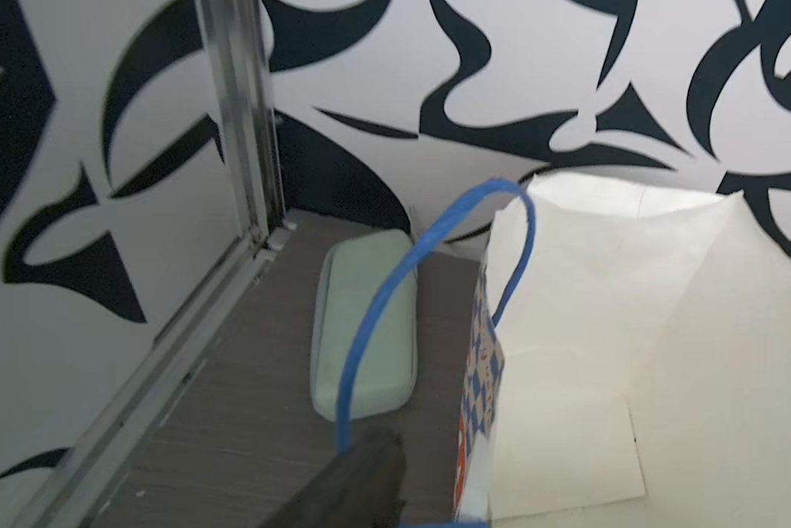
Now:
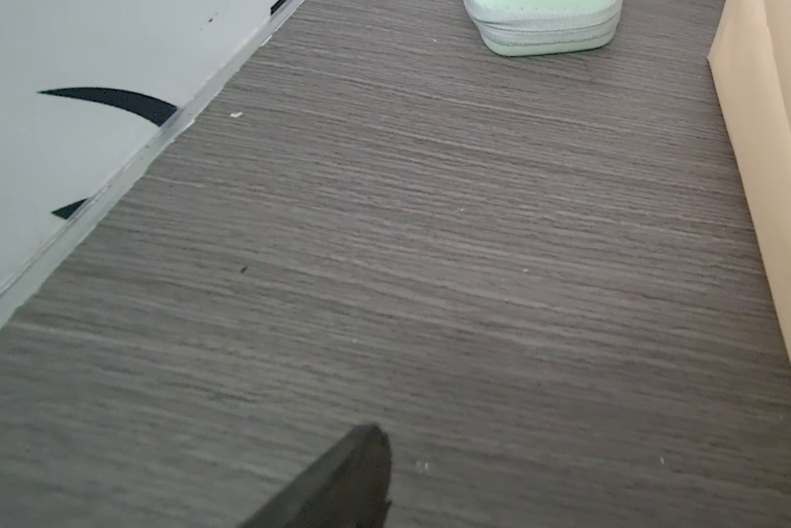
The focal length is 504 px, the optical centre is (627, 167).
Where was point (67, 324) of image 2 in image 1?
out of view
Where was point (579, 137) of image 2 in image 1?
hidden
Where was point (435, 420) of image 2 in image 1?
out of view
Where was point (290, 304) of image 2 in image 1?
out of view
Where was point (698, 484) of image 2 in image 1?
out of view
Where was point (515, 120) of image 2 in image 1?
hidden
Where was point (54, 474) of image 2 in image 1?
out of view
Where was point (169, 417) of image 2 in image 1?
out of view
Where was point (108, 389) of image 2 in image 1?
out of view
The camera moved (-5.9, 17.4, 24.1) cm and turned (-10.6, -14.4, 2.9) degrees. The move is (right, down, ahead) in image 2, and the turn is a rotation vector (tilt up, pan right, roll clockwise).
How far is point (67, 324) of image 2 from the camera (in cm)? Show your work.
Same point in image 1: out of view, so can't triangulate
Depth: about 16.1 cm
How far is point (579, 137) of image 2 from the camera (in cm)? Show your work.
Same point in image 1: hidden, so can't triangulate
Depth: about 23.2 cm
